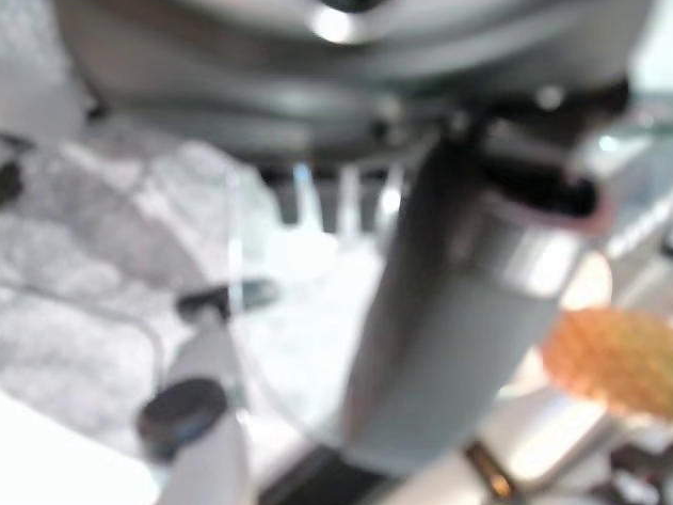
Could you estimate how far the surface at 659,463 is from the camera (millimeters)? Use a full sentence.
Looking through the camera, the surface at 659,463 is about 152 mm away.
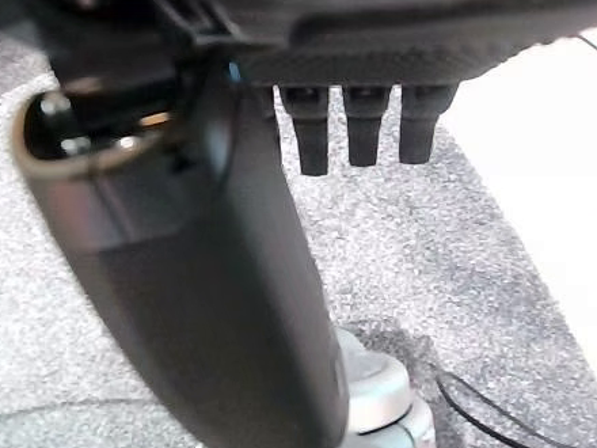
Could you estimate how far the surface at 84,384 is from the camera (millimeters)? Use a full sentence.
Looking through the camera, the surface at 84,384 is about 425 mm away.
